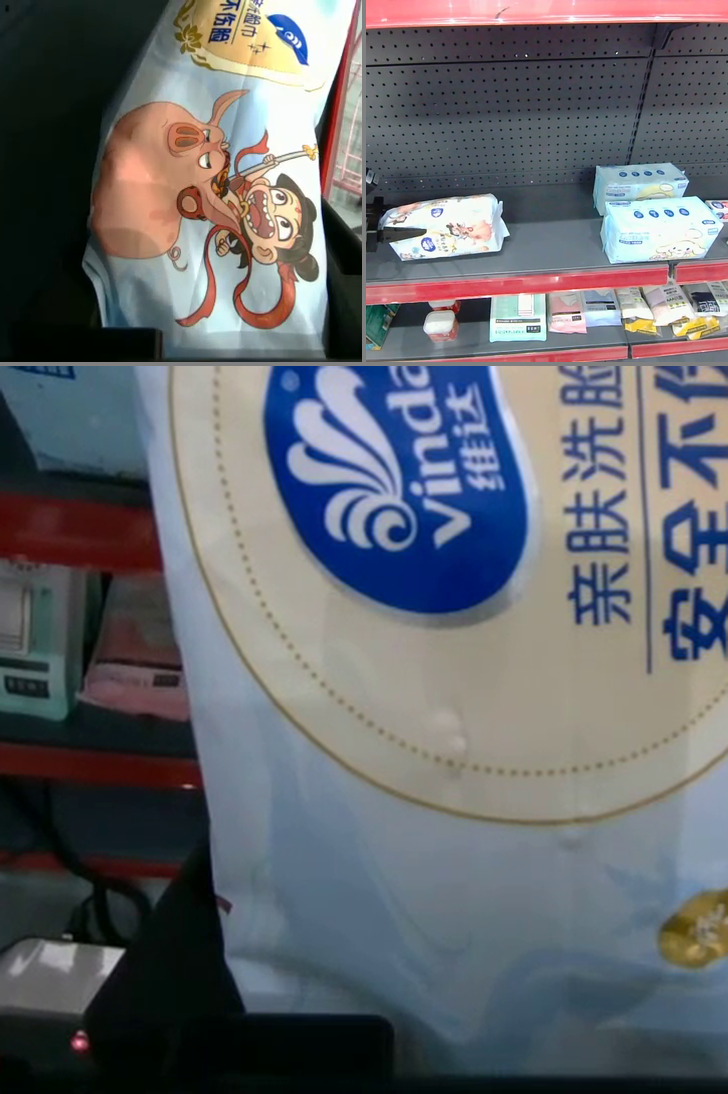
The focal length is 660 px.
The surface at x=152, y=656 vs the surface at x=138, y=828: is the first one farther from the camera? True or false? -> false
Determine whether the surface at x=94, y=769 is positioned at a distance of less than 300 millimeters from the camera. True or false? -> false
In terms of distance from the camera, does the surface at x=102, y=432 exceed the surface at x=39, y=820? True or false? -> false
Is the distance from the camera to the surface at x=74, y=605 smaller than the distance from the camera to the surface at x=74, y=828? True or false? -> true
If you stretched a string from the surface at x=152, y=656 straight to the surface at x=74, y=828, how long would it be? -> I get 472 millimeters.
